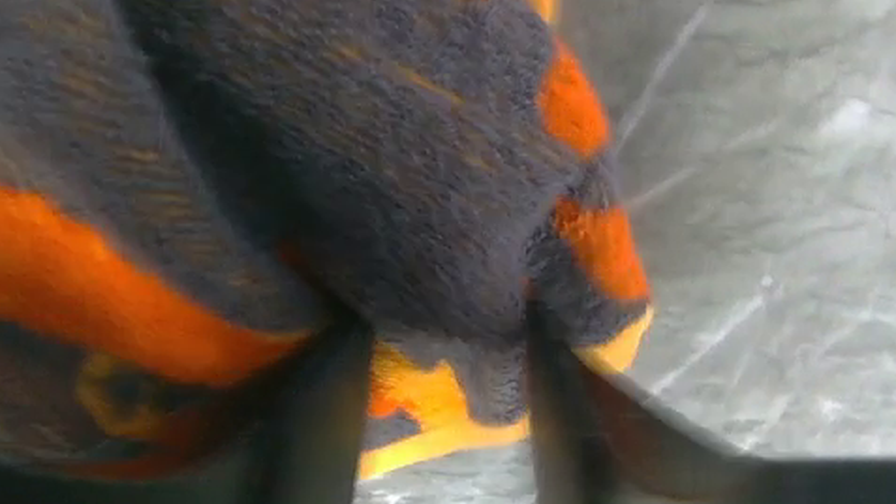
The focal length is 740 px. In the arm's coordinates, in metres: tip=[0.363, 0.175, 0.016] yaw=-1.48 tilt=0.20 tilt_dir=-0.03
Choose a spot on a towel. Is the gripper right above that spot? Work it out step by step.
Towel: pixel (228, 64)
Where the gripper would land: (449, 315)
Gap right in the image: about -0.028 m
Gap up in the image: about 0.064 m
Image right, in the arm's axes = (cos(yaw), sin(yaw)) = (cos(-1.48), sin(-1.48)) = (0.091, -0.996)
Image up, in the arm's axes = (-sin(yaw), cos(yaw)) = (0.996, 0.091)
Move = gap right * image right + gap up * image up = -0.028 * (0.091, -0.996) + 0.064 * (0.996, 0.091) = (0.061, 0.034) m
Goal = tip + move = (0.363, 0.175) + (0.061, 0.034) = (0.424, 0.209) m
Length of the move = sqrt(0.061^2 + 0.034^2) = 0.070 m
Lined up (within 0.02 m)? 0.070 >= 0.02, so no
